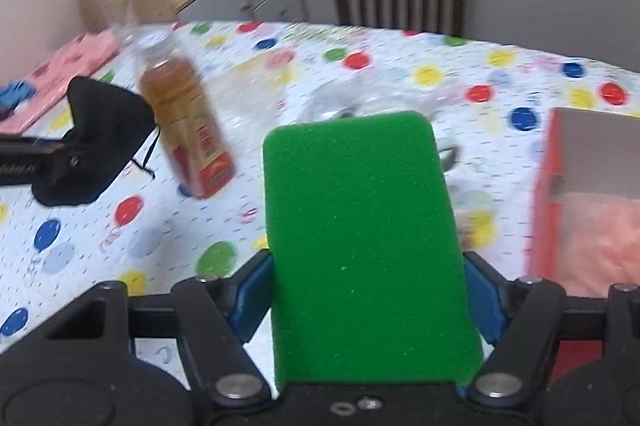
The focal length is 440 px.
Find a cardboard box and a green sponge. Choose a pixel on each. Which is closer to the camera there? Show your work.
Cardboard box: at (598, 152), depth ≈ 37.1 cm
Green sponge: at (368, 301), depth ≈ 12.8 cm
Comparison: 12.8 < 37.1
Answer: green sponge
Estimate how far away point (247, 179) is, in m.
0.484
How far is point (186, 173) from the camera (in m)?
0.443
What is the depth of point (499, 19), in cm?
129.6
